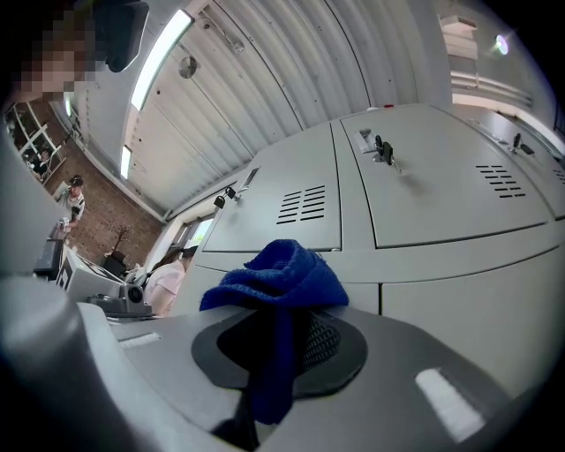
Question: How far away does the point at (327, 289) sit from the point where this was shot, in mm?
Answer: 85 millimetres

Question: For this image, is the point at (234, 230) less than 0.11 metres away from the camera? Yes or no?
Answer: no

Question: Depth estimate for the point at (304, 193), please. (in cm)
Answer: 19.1 centimetres

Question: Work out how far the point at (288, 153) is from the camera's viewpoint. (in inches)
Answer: 12.8 inches

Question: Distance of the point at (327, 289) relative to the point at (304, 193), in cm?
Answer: 14.0 centimetres

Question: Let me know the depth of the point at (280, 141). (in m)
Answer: 0.446 metres

